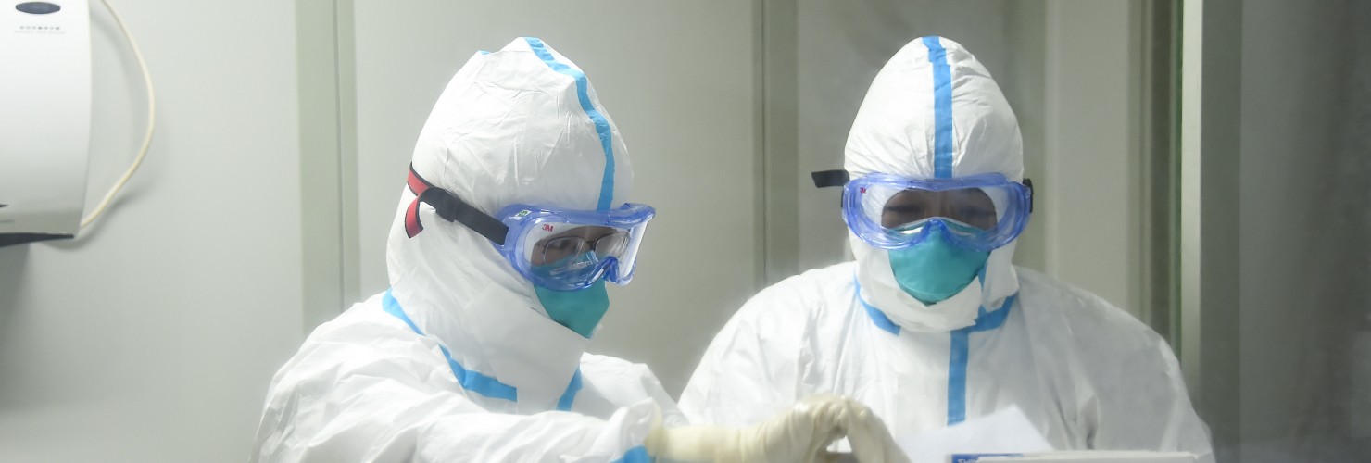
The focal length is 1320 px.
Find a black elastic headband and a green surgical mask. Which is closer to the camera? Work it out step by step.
Black elastic headband: pixel (465, 214), depth ≈ 126.4 cm
Green surgical mask: pixel (936, 268), depth ≈ 145.8 cm
Depths: 126.4 < 145.8
Closer: black elastic headband
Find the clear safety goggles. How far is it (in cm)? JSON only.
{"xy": [556, 239], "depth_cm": 130.8}
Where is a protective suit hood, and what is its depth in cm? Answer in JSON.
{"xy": [494, 170], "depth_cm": 127.1}
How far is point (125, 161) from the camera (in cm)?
153.7
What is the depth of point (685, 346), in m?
1.595
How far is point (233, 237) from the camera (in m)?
1.578
